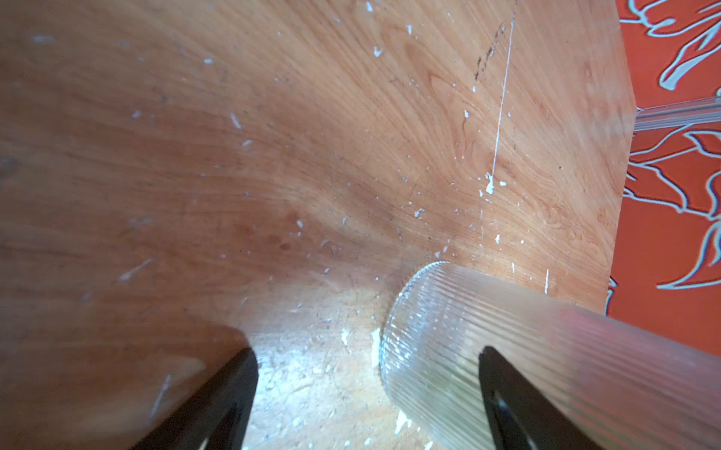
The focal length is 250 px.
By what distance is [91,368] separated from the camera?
71 millimetres

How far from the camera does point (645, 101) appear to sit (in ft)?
1.836

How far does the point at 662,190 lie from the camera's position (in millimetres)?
556

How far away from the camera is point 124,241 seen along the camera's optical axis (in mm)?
73

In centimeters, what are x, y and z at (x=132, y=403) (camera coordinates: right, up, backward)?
(-7.1, -5.3, -7.7)

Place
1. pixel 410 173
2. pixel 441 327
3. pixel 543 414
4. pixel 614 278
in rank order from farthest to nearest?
pixel 614 278 > pixel 410 173 > pixel 441 327 > pixel 543 414

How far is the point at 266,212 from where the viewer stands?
0.316 ft

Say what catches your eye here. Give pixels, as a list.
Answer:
- clear ribbed vase [449,331]

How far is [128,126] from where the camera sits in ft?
0.235

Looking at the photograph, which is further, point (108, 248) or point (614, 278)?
point (614, 278)

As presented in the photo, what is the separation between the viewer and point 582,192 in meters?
0.352

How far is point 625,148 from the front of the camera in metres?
0.514

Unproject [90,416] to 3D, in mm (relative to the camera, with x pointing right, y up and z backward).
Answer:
(-78, -53, -72)

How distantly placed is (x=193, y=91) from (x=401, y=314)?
12.8 cm

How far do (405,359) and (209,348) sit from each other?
88 millimetres

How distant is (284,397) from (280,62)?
127mm

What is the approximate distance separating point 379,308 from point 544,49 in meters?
0.273

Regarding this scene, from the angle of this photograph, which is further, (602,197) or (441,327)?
(602,197)
